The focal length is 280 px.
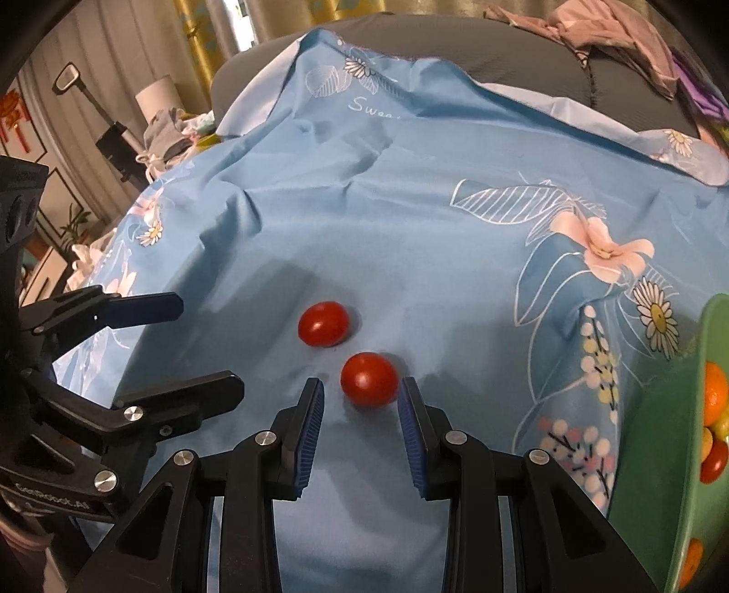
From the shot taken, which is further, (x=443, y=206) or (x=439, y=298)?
(x=443, y=206)

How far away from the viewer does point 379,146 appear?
27.7 cm

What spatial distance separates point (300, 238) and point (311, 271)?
0.131ft

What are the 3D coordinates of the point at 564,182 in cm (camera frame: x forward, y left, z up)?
(21.1, -20.7, 13.5)

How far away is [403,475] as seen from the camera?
0.12 metres

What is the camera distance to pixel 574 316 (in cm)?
11.9

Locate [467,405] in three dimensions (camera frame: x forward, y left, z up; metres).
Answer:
(0.132, -0.054, -0.048)

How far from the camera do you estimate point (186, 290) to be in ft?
0.62

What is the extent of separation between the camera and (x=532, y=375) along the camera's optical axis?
13.2 cm

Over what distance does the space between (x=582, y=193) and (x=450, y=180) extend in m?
0.15

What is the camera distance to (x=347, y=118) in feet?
1.18

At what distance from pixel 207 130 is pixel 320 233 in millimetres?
579

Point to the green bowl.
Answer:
(656, 456)

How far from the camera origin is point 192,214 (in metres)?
0.24

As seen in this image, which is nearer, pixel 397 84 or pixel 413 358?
pixel 413 358

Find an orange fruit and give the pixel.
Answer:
(714, 392)

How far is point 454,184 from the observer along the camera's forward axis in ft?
0.61

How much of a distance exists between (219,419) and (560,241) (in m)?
0.24

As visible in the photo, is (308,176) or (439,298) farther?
(308,176)
